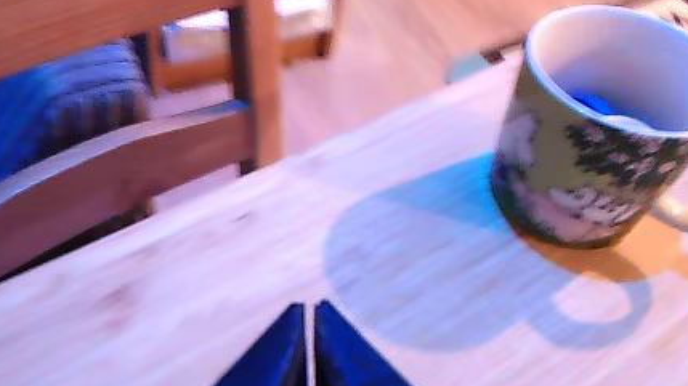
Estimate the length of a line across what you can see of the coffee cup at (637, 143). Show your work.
Physical size: about 10.1 cm
Edge pixels: (609, 244), (673, 21)
Apparent size = sqrt((673 - 609)^2 + (244 - 21)^2) = 232 px
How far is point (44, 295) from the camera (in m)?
0.295
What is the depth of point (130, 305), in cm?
29.5
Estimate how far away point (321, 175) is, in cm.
35.2
